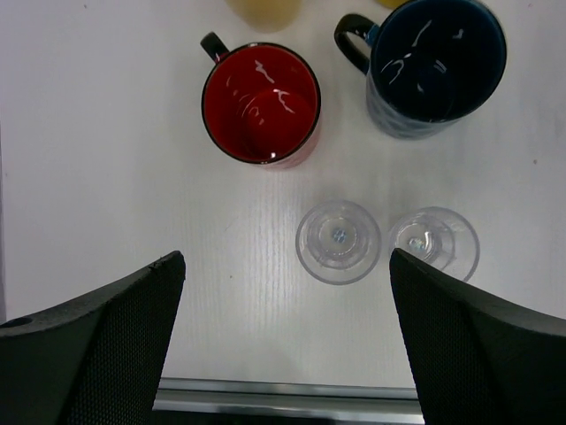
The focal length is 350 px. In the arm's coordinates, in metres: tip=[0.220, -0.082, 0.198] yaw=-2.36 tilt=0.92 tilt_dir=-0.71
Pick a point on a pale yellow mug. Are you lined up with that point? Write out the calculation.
Pale yellow mug: at (263, 15)
Going straight down, the gripper lands at: (308, 240)
Error right in the picture ≈ -0.033 m
Error up in the picture ≈ 0.192 m
Picture right, in the arm's axes = (cos(yaw), sin(yaw)) = (cos(-2.36), sin(-2.36)) = (-0.710, -0.704)
Picture up, in the arm's axes = (-sin(yaw), cos(yaw)) = (0.704, -0.710)
Move = error right × picture right + error up × picture up = -0.033 × (-0.710, -0.704) + 0.192 × (0.704, -0.710) = (0.159, -0.113) m
Goal = tip + move = (0.220, -0.082) + (0.159, -0.113) = (0.379, -0.195) m
Distance to move = √(0.159² + (-0.113)²) = 0.195 m
Lined up (within 0.02 m)? 0.195 ≥ 0.02, so no
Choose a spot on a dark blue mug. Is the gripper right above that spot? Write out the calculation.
Dark blue mug: at (435, 64)
Going straight down, the gripper lands at: (308, 240)
Error right in the picture ≈ 0.113 m
Error up in the picture ≈ 0.152 m
Picture right, in the arm's axes = (cos(yaw), sin(yaw)) = (cos(-2.36), sin(-2.36)) = (-0.710, -0.704)
Picture up, in the arm's axes = (-sin(yaw), cos(yaw)) = (0.704, -0.710)
Move = error right × picture right + error up × picture up = 0.113 × (-0.710, -0.704) + 0.152 × (0.704, -0.710) = (0.027, -0.187) m
Goal = tip + move = (0.220, -0.082) + (0.027, -0.187) = (0.247, -0.269) m
Distance to move = √(0.027² + (-0.187)²) = 0.189 m
Lined up (within 0.02 m)? 0.189 ≥ 0.02, so no
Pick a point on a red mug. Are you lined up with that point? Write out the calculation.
Red mug: at (260, 105)
Going straight down, the gripper lands at: (308, 240)
Error right in the picture ≈ -0.043 m
Error up in the picture ≈ 0.127 m
Picture right, in the arm's axes = (cos(yaw), sin(yaw)) = (cos(-2.36), sin(-2.36)) = (-0.710, -0.704)
Picture up, in the arm's axes = (-sin(yaw), cos(yaw)) = (0.704, -0.710)
Move = error right × picture right + error up × picture up = -0.043 × (-0.710, -0.704) + 0.127 × (0.704, -0.710) = (0.120, -0.060) m
Goal = tip + move = (0.220, -0.082) + (0.120, -0.060) = (0.340, -0.142) m
Distance to move = √(0.120² + (-0.060)²) = 0.134 m
Lined up (within 0.02 m)? 0.134 ≥ 0.02, so no
